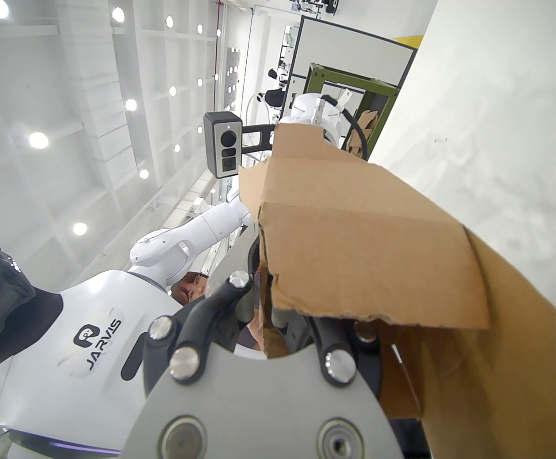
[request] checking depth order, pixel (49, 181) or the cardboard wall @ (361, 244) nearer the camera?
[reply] the cardboard wall @ (361, 244)
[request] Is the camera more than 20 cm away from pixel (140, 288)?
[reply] yes
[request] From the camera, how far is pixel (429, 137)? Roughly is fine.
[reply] approx. 32 cm
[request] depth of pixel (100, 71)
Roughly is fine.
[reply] approx. 348 cm
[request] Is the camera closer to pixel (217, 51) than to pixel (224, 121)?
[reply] no
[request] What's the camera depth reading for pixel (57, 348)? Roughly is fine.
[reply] approx. 27 cm
